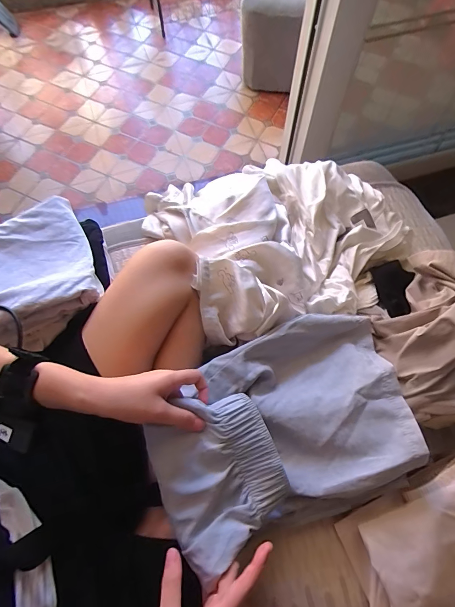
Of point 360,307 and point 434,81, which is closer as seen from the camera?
point 360,307

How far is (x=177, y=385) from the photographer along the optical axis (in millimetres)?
369

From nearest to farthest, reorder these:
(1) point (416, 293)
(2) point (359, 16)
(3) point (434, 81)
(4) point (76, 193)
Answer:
(1) point (416, 293)
(2) point (359, 16)
(4) point (76, 193)
(3) point (434, 81)

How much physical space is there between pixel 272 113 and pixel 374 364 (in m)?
1.172

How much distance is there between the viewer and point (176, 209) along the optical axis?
0.597m

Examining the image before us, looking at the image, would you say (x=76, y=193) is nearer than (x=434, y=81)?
Yes

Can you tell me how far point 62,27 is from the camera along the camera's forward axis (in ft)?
4.839

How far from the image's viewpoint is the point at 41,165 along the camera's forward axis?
1200 mm

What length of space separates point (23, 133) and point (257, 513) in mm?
1498

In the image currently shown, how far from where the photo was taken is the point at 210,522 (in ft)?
1.167

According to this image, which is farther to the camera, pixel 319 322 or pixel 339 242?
pixel 339 242

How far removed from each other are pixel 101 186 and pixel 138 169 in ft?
0.477

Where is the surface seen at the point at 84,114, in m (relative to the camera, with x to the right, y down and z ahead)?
(-0.553, -0.729, 1.291)

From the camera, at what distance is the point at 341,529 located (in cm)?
42.4

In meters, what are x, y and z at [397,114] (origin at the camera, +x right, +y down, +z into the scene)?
(0.636, -0.709, 1.256)

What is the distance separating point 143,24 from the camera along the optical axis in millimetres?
1408

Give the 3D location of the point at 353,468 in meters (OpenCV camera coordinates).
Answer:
(0.151, 0.198, 0.401)

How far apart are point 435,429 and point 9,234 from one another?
26.08 inches

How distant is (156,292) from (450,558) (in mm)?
472

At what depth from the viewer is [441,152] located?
1080 mm

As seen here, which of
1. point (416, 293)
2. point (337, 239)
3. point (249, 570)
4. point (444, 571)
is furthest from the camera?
point (337, 239)

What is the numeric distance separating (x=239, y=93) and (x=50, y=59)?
834 millimetres

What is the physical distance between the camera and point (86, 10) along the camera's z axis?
1.437 metres
